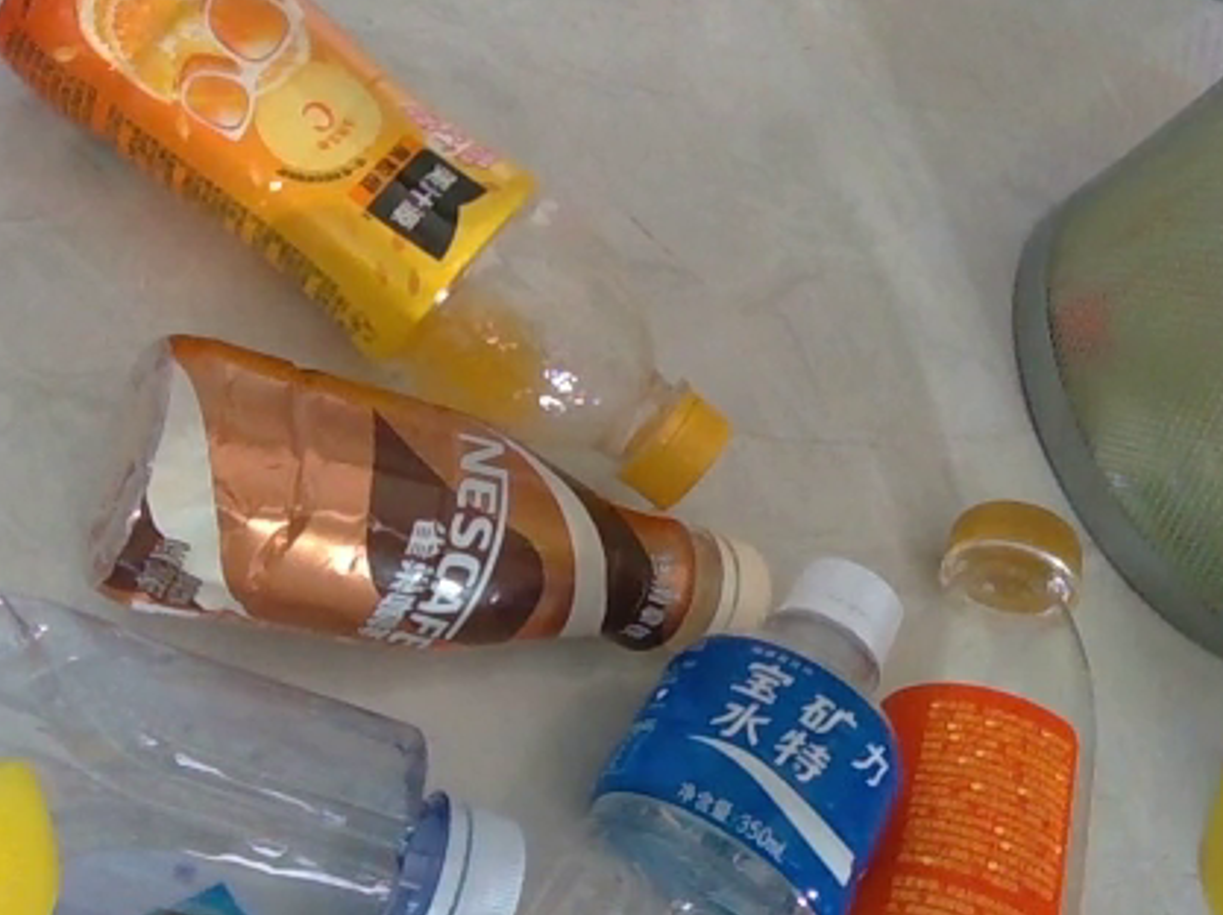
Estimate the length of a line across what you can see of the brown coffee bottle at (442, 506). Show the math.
Actual size ≈ 5.1 cm
Edges: (415, 643), (461, 413)
Apparent size = √((461 - 415)² + (643 - 413)²) = 235 px
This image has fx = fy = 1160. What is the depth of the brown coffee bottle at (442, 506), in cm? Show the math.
Distance from the camera = focal length × actual size / apparent size = 1160 × 5.1 / 235 = 25.2 cm
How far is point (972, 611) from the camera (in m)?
0.362
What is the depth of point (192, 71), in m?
0.263
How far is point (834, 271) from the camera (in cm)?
40.7
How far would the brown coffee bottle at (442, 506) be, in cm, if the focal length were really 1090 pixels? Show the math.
Distance from the camera = focal length × actual size / apparent size = 1090 × 5.1 / 235 = 23.7 cm
